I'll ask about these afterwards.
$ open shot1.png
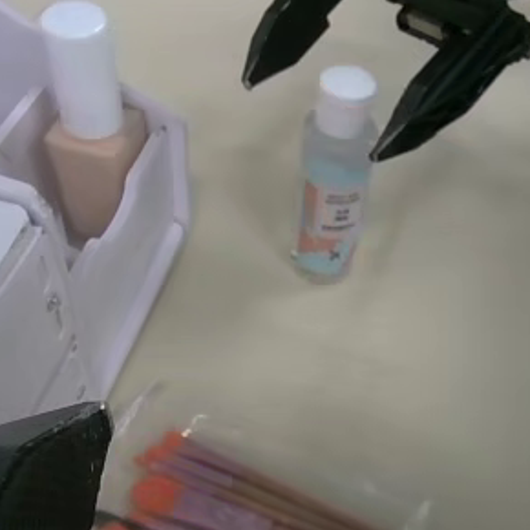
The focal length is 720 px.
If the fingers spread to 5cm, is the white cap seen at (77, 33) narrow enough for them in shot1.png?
yes
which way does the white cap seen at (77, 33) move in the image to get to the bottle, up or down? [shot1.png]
down
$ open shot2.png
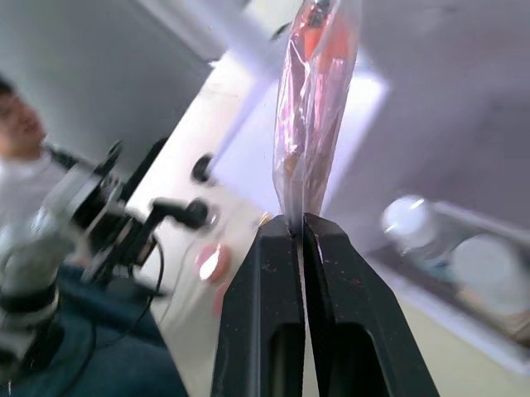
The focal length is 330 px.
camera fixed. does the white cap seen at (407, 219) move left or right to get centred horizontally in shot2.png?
left
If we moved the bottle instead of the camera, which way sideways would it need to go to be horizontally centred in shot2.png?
left
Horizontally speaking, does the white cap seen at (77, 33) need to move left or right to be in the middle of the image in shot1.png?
right
